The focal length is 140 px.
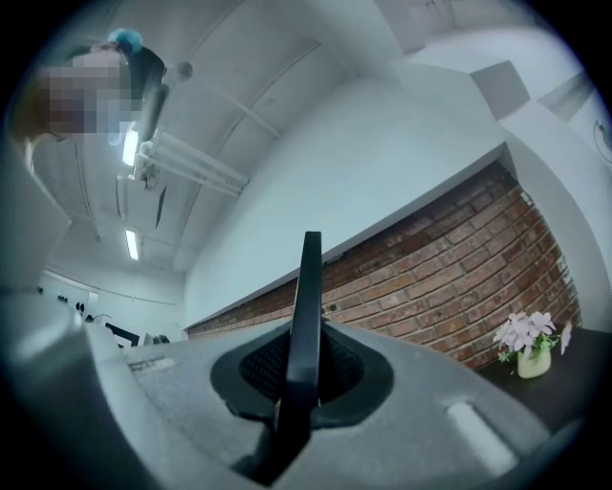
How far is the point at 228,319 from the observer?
53.83 inches

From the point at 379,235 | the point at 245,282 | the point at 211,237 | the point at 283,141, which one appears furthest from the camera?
the point at 211,237

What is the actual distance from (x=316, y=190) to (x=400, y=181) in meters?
0.441

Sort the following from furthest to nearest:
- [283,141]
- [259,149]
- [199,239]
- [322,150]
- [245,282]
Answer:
[199,239] > [259,149] > [283,141] > [245,282] > [322,150]

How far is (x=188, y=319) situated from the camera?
7.528 ft

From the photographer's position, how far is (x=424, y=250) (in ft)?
1.604

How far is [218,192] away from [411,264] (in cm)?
251.5

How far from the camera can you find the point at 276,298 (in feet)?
3.151

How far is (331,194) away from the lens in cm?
71.2

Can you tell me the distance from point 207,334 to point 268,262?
190.4 cm

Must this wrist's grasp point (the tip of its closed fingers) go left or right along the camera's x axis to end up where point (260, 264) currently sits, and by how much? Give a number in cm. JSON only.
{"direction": "left", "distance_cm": 31.0}

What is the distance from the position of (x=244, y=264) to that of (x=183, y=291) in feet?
12.915

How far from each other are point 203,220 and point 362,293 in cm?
288.5

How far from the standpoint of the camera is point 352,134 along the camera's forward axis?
734 millimetres

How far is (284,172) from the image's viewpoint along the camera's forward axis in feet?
3.664

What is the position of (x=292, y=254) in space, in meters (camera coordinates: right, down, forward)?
(-0.079, 0.049, 0.782)

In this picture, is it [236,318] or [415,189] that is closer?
[415,189]

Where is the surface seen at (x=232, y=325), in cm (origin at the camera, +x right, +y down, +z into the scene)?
(-75.2, 82.4, 126.5)

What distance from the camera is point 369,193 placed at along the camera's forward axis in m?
0.572

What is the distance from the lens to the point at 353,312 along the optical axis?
0.613 meters

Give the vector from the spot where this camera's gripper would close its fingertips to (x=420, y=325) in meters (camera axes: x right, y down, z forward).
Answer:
(0.439, 0.254, 0.313)

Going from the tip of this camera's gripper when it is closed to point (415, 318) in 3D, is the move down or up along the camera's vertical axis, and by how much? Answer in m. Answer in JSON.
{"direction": "down", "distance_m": 0.228}

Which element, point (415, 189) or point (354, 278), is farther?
point (354, 278)

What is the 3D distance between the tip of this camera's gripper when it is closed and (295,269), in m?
0.640

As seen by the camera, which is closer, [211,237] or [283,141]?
[283,141]

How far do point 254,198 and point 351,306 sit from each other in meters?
1.282

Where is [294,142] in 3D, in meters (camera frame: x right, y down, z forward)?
(-0.119, -0.984, 1.200)
